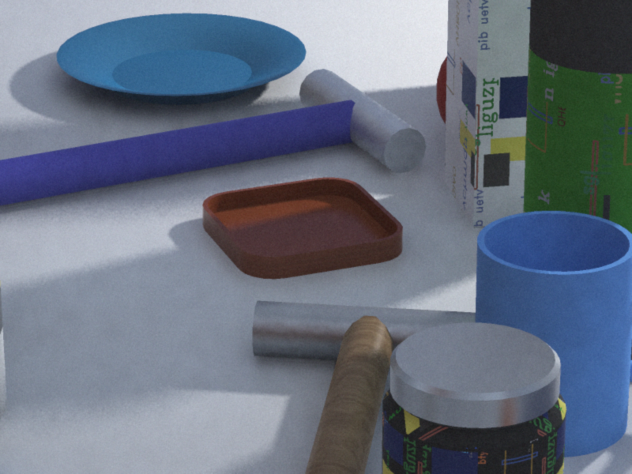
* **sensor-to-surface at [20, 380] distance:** 1.18 m
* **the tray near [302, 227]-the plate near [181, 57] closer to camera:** The tray
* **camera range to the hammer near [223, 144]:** 1.41 m
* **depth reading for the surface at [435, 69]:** 1.58 m
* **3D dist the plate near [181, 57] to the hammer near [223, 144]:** 0.19 m
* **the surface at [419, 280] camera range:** 1.29 m
